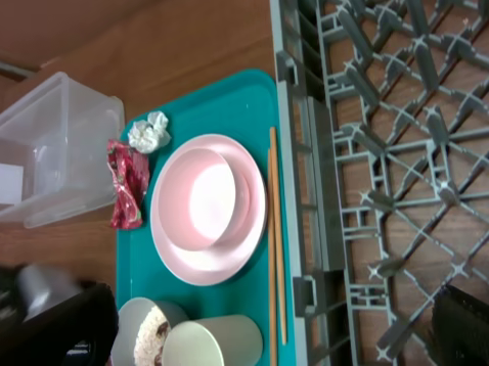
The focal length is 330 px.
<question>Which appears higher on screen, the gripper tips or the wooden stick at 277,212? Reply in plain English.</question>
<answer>The wooden stick at 277,212 is higher in the shot.</answer>
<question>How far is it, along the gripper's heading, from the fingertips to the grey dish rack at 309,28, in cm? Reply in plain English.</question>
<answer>Moving straight along its axis, the tool tip reaches the level of the grey dish rack at 309,28 after 31.1 cm.</answer>
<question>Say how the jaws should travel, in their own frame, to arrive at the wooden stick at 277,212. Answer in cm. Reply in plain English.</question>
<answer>In the tool frame, the offset from the fingertips to the wooden stick at 277,212 is 0.3 cm to the right, 11.4 cm down and 25.0 cm forward.</answer>
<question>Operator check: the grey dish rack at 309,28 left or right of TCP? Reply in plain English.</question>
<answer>To grasp the grey dish rack at 309,28, the jaws have to slide right.</answer>
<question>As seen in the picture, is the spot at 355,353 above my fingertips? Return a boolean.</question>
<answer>False.</answer>
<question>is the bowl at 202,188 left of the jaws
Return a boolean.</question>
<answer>true</answer>
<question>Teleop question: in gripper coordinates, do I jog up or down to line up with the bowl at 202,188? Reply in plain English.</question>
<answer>In gripper coordinates, the vertical direction toward the bowl at 202,188 is down.</answer>
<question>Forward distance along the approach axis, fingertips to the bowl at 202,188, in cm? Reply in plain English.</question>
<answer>Along the gripper's pointing direction, the bowl at 202,188 lies ahead of the fingertips by 32.0 cm.</answer>
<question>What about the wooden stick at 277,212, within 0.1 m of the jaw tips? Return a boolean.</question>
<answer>false</answer>
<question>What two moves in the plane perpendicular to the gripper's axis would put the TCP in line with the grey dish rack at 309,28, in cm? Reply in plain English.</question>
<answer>The alignment correction needed for the grey dish rack at 309,28 in the end effector's frame is 3.6 cm to the right and 7.3 cm up.</answer>
